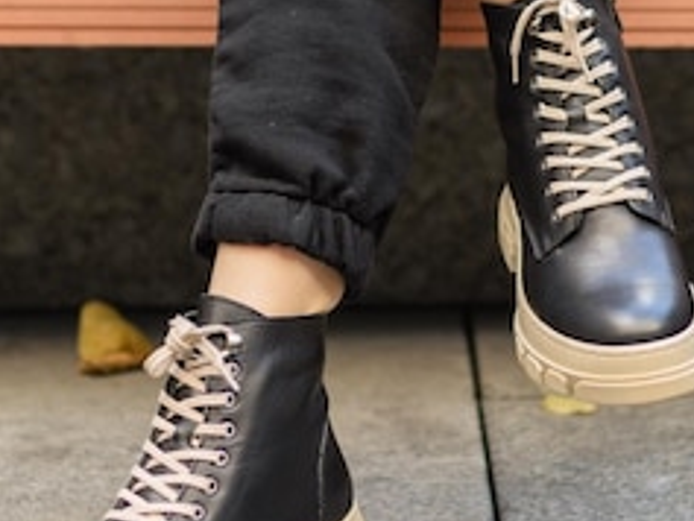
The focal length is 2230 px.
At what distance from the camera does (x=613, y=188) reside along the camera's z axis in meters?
1.75

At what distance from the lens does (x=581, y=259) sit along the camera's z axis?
5.66ft

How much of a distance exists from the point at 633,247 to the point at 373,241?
0.66ft

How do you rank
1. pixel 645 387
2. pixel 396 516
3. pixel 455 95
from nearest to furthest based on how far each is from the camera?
pixel 645 387 → pixel 396 516 → pixel 455 95

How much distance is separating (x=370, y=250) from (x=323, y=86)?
13 cm

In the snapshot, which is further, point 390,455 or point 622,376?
point 390,455

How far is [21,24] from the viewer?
2296 mm

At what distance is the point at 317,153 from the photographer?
5.49 ft

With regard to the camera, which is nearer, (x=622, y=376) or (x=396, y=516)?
(x=622, y=376)

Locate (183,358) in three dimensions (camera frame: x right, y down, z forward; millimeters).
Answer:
(-125, 75, 1706)

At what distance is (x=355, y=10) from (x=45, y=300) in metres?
1.13

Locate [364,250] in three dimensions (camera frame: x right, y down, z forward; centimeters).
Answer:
(1, -1, 171)

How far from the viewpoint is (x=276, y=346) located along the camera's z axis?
66.9 inches

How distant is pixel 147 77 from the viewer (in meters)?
2.67

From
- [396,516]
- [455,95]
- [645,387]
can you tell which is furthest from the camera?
[455,95]

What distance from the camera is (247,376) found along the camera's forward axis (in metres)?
1.69

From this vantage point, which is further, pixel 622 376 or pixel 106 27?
pixel 106 27

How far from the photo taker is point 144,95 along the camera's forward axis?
268 cm

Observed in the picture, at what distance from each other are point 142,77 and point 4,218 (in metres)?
0.24

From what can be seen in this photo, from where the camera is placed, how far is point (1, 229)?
2.72m

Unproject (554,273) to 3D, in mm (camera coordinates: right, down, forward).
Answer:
(162, 10, 1733)

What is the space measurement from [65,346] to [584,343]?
1.10m

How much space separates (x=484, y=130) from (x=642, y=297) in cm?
99
